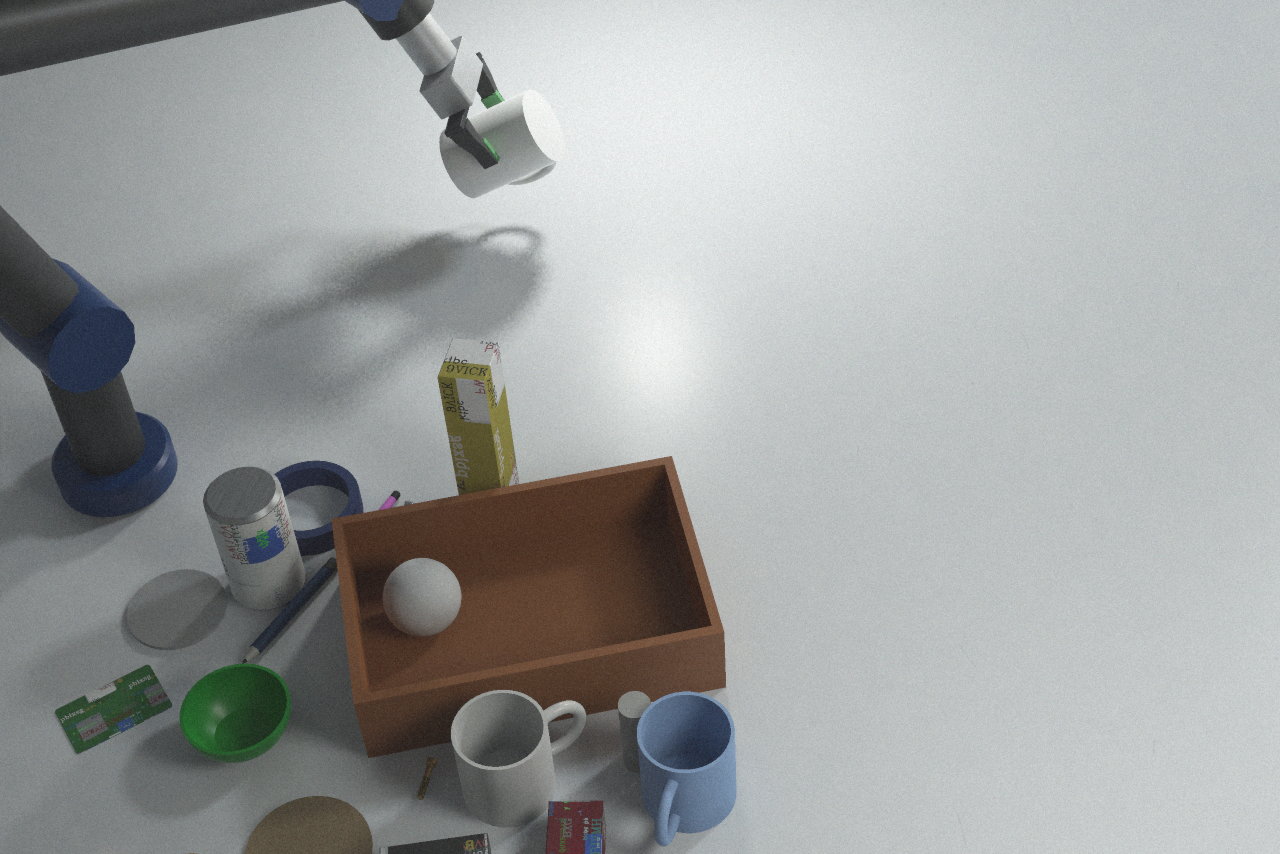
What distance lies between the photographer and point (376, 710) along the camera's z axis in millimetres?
1513

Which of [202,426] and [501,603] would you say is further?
[202,426]

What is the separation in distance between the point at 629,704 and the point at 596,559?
0.23 metres

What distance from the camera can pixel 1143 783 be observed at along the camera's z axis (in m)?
1.50

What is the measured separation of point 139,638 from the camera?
1649 mm

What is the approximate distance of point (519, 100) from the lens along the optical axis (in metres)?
1.89

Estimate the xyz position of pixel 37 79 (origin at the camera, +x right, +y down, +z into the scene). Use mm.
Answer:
(-711, -410, 2248)

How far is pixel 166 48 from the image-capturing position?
7.476 feet

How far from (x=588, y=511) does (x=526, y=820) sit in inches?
11.90

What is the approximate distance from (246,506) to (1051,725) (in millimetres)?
686

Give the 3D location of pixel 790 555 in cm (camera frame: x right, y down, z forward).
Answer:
(13.3, 11.3, 168.1)

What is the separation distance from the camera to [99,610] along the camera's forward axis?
5.508 ft

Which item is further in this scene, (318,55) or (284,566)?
(318,55)

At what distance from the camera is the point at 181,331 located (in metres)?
1.93

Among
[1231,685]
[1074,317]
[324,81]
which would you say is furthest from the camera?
[324,81]

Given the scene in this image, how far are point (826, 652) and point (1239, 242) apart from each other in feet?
2.22

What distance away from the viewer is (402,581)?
159.7cm
